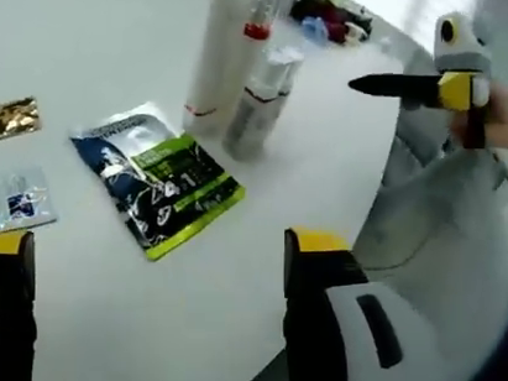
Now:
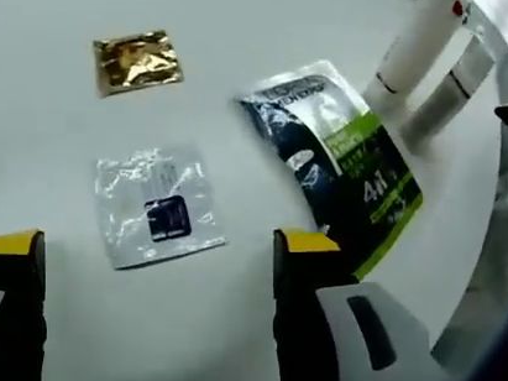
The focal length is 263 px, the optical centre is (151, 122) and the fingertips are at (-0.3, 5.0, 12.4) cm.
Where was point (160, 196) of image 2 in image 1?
[15, 194]
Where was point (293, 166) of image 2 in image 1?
[104, 175]
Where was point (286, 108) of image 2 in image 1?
[104, 139]
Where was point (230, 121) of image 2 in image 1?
[65, 151]
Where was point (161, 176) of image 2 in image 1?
[17, 183]
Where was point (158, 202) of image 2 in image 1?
[14, 197]
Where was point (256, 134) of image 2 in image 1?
[80, 158]
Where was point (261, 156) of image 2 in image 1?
[83, 171]
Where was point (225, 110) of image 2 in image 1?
[62, 145]
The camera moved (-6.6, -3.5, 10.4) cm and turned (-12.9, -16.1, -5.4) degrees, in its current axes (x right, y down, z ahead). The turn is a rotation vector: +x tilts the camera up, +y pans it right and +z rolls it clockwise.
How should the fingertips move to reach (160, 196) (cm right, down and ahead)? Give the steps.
Match in image 1: (15, 194)
Lens distortion: too large to triangulate
Estimated depth ≈ 14.0 cm
Right of the camera = (x - centre x) * depth / focal length = (160 - 151) * 14.0 / 263 = 0.5 cm
Down from the camera = (y - centre y) * depth / focal length = (196 - 122) * 14.0 / 263 = 3.9 cm
From the fingertips = (right, down, depth) - fingertips = (0.5, 3.9, 14.0) - (-0.3, 5.0, 12.4) = (0.8, -1.1, 1.6) cm
If I closed now, would that point be between the fingertips? no
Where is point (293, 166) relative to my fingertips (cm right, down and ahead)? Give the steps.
Match in image 1: (104, 175)
Lens distortion: too large to triangulate
Estimated depth ≈ 14.4 cm
Right of the camera ≈ 8.8 cm
Down from the camera ≈ 2.7 cm
From the fingertips = (right, down, depth) - fingertips = (8.8, 2.7, 14.4) - (-0.3, 5.0, 12.4) = (9.1, -2.3, 2.0) cm
If I closed now, would that point be between the fingertips? no
